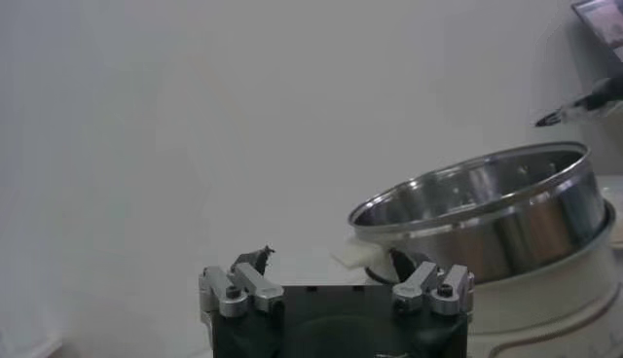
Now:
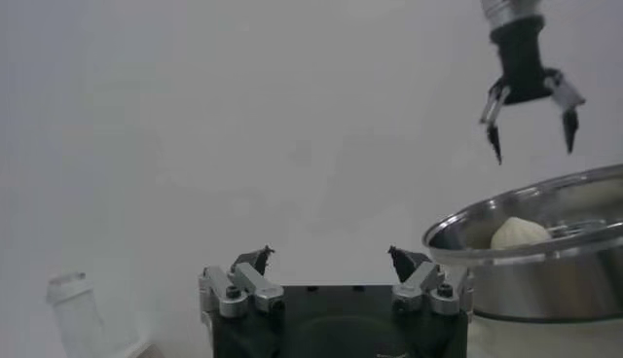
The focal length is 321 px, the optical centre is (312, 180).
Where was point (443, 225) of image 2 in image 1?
[369, 204]
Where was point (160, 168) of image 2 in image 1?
[69, 149]
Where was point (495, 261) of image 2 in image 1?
[412, 233]
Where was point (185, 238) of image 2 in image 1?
[102, 226]
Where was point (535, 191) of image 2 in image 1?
[450, 172]
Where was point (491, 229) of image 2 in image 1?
[411, 207]
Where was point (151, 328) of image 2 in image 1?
[62, 327]
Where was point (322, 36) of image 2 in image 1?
[254, 13]
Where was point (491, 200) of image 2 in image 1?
[412, 182]
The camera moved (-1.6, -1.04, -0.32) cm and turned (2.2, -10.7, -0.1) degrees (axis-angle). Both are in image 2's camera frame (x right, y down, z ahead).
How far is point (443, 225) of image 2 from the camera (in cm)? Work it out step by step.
In image 1: (369, 204)
Lens distortion: small
Corrected for the turn = (369, 204) rotated by (-2.2, 10.7, 0.1) degrees = (434, 218)
Shift in x = 434 − 443 = -9 px, too small to triangulate
Depth by eye ≈ 50.4 cm
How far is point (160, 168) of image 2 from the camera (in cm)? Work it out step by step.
In image 1: (69, 149)
Lens distortion: small
Corrected for the turn = (69, 149) rotated by (-2.2, 10.7, 0.1) degrees = (153, 164)
Shift in x = 153 − 160 = -7 px, too small to triangulate
Depth by eye ≈ 67.9 cm
